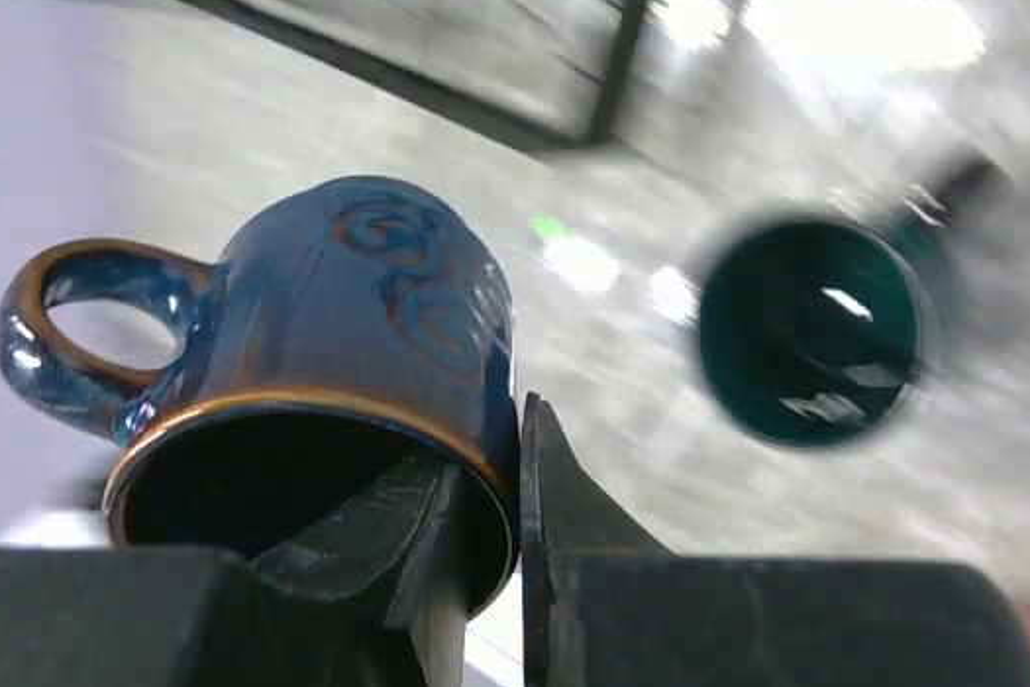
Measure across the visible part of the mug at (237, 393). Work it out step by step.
Physical size ≈ 7.4 cm
Opposite edges: (18, 393), (513, 393)
Apparent size = 513 - 18 = 495 px
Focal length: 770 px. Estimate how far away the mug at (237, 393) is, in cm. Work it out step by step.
Depth = focal length * physical size / apparent size = 770 * 7.4 / 495 = 11.5 cm
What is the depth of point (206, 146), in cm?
64.5
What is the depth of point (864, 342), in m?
0.328
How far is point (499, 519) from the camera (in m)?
0.087
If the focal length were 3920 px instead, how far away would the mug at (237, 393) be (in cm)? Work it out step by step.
Depth = focal length * physical size / apparent size = 3920 * 7.4 / 495 = 58.6 cm
